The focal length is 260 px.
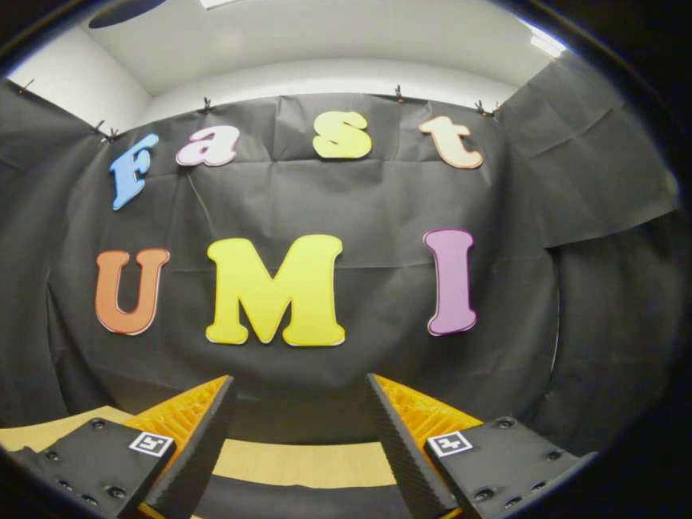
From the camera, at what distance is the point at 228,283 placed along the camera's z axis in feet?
2.016

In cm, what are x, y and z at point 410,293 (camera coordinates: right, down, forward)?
(16.7, 9.6, 65.0)

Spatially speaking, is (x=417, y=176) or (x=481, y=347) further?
(x=417, y=176)

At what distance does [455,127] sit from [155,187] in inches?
47.14

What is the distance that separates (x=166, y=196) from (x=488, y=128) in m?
1.365

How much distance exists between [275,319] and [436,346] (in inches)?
16.88

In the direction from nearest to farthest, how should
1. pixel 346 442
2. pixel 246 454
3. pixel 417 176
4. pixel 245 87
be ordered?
pixel 246 454
pixel 346 442
pixel 417 176
pixel 245 87

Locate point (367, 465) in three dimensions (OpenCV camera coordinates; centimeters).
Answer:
(8.5, 56.2, 44.1)

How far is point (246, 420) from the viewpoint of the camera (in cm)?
52.3

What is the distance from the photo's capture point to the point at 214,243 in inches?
25.17

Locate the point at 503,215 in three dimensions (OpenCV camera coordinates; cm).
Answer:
(54.1, -17.4, 75.7)

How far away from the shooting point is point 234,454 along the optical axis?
1.458ft

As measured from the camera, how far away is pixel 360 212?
71.5 centimetres

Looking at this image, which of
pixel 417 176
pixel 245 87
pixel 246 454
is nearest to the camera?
pixel 246 454

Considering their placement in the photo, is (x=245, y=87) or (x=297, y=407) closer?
(x=297, y=407)

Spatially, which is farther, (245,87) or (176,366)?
(245,87)

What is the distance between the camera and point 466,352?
2.074 ft

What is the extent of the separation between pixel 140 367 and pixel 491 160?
1.445 metres

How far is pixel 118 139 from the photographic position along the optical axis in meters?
0.714

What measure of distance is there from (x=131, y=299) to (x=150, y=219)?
294 millimetres

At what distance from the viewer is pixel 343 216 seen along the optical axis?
70.6 cm

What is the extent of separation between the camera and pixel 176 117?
0.782m

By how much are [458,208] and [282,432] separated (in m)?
0.889
